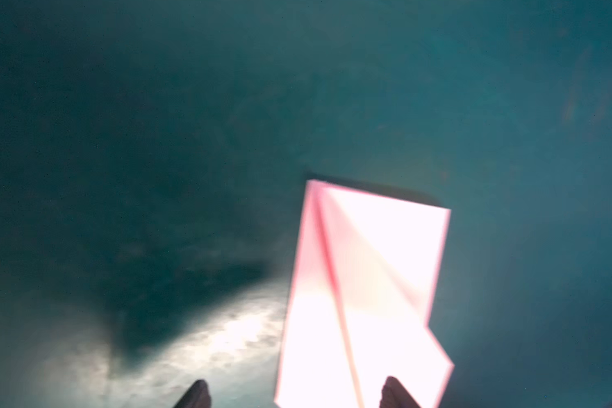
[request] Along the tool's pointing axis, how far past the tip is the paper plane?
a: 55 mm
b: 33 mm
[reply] a
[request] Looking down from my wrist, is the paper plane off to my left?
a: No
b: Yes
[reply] a
